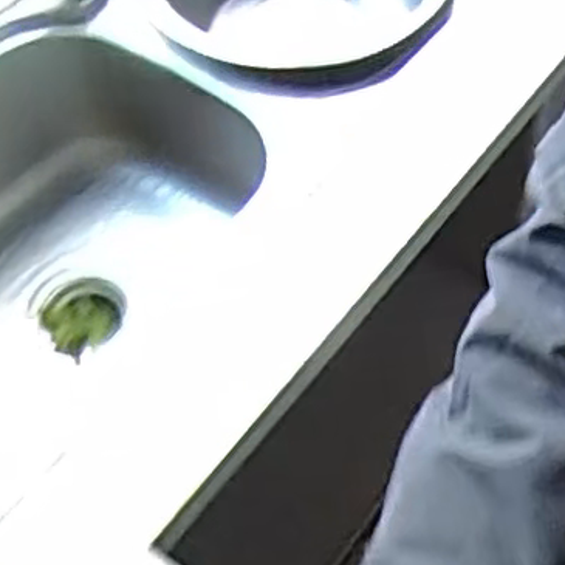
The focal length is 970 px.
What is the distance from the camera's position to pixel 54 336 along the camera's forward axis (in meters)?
0.960

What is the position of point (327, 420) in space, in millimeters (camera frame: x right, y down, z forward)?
(43, 125, 898)

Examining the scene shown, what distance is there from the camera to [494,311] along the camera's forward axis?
38.7 cm

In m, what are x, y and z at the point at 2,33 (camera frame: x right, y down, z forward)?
(-0.260, -0.236, 0.934)

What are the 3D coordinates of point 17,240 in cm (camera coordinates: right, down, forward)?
(-25.7, -4.3, 99.1)

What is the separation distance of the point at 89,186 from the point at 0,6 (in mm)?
193

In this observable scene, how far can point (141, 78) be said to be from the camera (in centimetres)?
94.6

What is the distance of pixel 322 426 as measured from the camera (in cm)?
89.7

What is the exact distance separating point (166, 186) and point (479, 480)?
72.0 cm

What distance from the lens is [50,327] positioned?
0.970 metres

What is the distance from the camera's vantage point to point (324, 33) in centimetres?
109.1

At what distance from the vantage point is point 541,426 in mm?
364

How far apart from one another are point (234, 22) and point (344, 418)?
0.473m

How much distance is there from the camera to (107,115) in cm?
98.3

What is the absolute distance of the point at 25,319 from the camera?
0.986 metres
